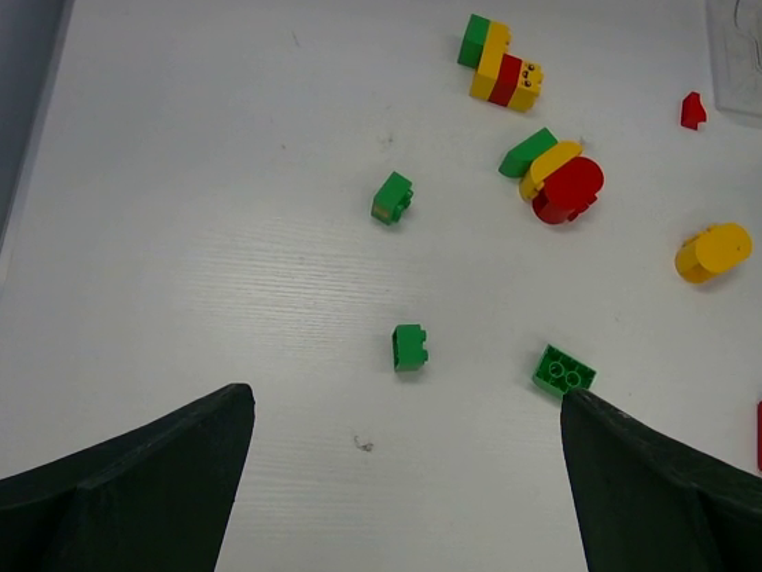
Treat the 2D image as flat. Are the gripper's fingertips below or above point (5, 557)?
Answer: above
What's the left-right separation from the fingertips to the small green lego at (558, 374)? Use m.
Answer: 0.115 to the right
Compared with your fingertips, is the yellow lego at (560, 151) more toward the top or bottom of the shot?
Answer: top
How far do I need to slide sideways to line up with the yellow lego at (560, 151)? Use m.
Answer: 0.126 to the right
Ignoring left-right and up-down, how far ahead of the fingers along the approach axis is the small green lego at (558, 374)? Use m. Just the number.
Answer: 0.174
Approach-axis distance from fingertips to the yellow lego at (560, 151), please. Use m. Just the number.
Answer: 0.347
